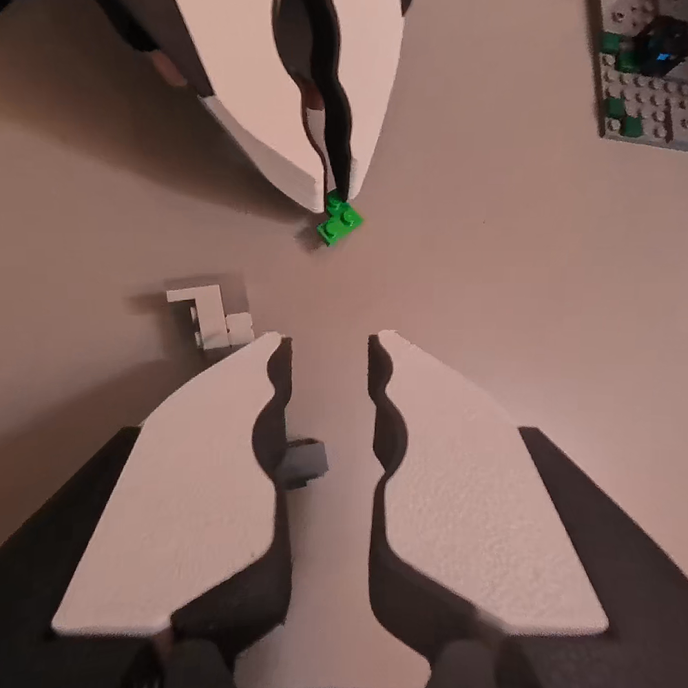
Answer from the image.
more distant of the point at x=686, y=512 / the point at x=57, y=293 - the point at x=686, y=512
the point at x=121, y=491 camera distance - 0.079m
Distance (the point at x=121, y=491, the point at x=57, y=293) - 0.119m
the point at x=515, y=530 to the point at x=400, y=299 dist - 0.136m
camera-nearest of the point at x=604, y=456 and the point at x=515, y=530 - the point at x=515, y=530
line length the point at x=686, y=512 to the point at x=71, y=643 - 0.235m
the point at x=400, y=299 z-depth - 0.203m
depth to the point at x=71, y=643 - 0.058m
